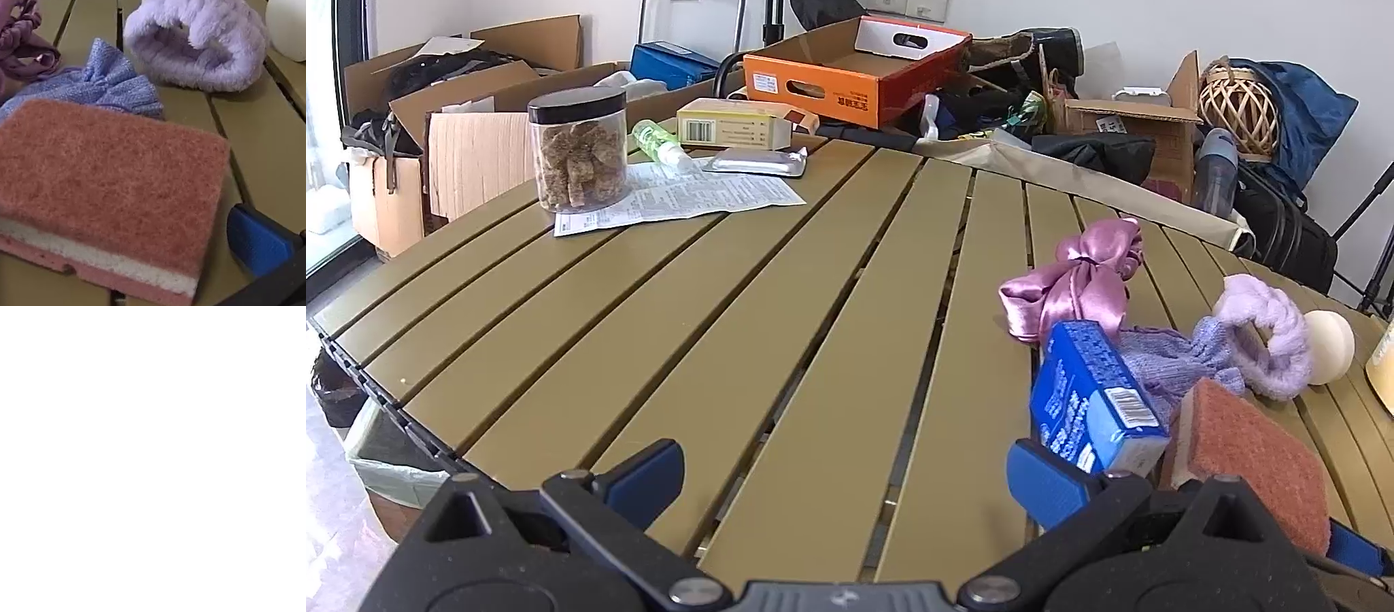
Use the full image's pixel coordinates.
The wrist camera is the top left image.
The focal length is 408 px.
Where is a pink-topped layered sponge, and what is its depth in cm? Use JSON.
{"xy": [96, 192], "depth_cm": 13.7}
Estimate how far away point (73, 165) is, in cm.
14.1
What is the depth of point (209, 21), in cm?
24.0
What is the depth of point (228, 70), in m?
0.254
